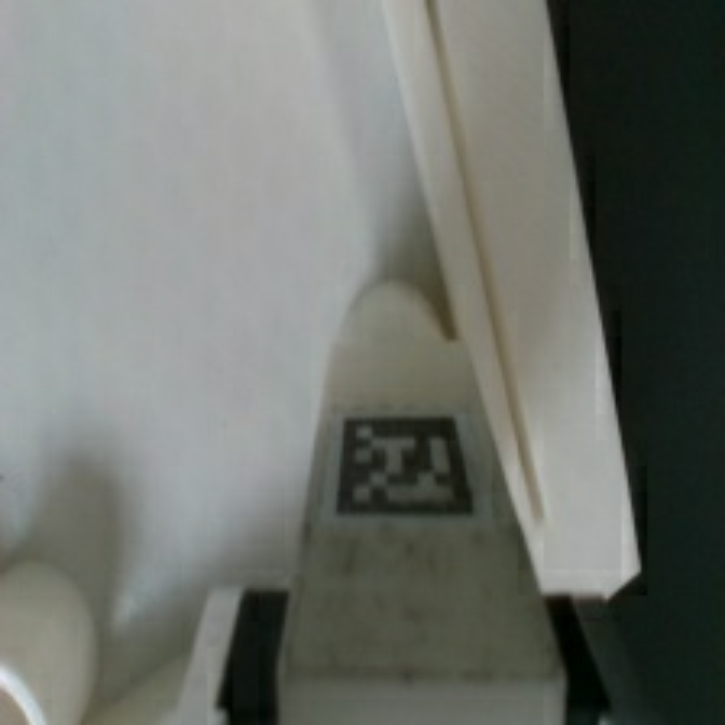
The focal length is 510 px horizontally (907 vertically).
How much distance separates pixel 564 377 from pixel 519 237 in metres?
0.022

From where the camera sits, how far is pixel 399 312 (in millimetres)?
125

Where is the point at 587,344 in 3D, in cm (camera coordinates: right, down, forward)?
(4.9, -0.1, 11.4)

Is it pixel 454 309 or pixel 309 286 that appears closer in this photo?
pixel 454 309

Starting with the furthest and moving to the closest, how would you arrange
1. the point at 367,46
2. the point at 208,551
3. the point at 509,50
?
the point at 208,551 → the point at 367,46 → the point at 509,50

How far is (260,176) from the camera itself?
12.9cm

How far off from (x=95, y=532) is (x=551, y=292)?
127mm

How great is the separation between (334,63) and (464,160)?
3.8 cm

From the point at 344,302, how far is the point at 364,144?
2.4cm

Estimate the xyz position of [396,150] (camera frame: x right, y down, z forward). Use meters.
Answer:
(0.007, -0.029, 0.129)

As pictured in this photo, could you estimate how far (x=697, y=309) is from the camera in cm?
14.2

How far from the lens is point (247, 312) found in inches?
5.31

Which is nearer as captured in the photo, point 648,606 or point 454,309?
point 454,309

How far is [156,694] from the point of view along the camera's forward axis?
0.483 ft

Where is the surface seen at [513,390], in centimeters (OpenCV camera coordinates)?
(3.3, 0.4, 11.5)

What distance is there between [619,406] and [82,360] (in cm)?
14.8

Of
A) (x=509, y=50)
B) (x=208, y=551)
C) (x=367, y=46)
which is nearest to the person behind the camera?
(x=509, y=50)

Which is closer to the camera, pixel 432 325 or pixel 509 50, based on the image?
pixel 509 50

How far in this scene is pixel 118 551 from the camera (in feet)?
0.479

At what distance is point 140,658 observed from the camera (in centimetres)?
15.3

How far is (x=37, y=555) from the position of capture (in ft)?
0.478

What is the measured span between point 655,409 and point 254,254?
0.115 metres

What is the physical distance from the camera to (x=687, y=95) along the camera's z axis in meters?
0.132
